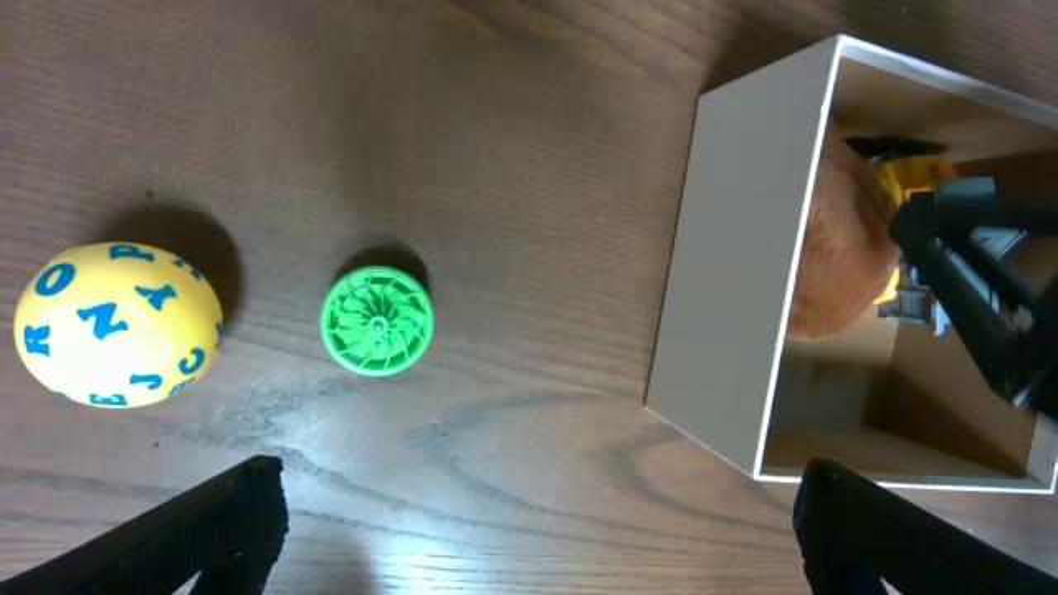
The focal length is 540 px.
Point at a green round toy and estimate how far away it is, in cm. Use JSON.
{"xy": [379, 318], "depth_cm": 24.9}
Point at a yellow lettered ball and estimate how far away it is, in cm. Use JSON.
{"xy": [114, 323], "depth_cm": 18.8}
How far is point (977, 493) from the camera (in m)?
0.411
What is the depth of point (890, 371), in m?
0.363
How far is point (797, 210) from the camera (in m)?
0.218
